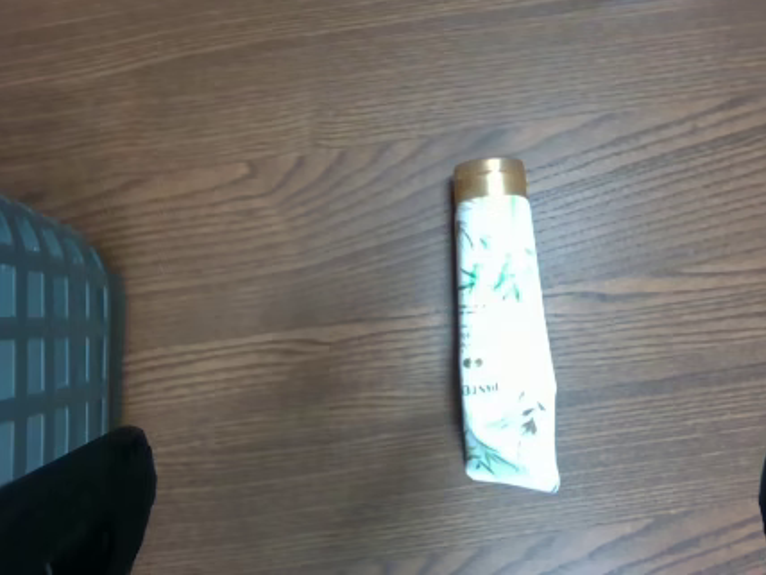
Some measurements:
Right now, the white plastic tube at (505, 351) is 26.4 centimeters from the gripper tips.
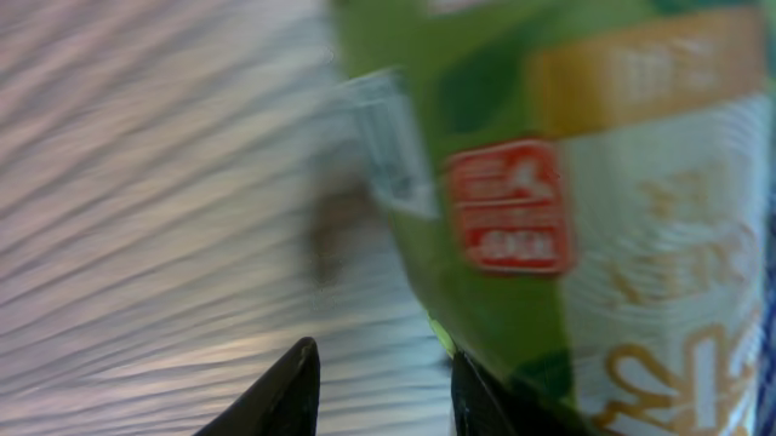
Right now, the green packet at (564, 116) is 6.7 centimeters from the gripper tips.
